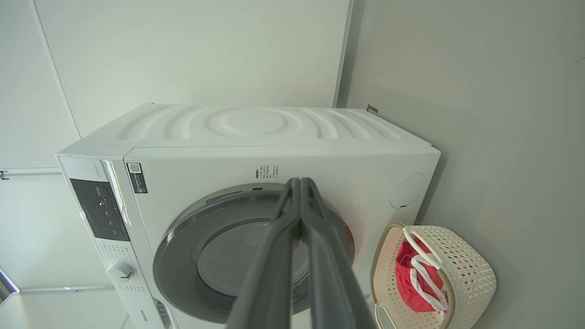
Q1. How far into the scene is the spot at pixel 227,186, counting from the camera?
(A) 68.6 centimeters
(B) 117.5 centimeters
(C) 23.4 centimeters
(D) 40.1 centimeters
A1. D

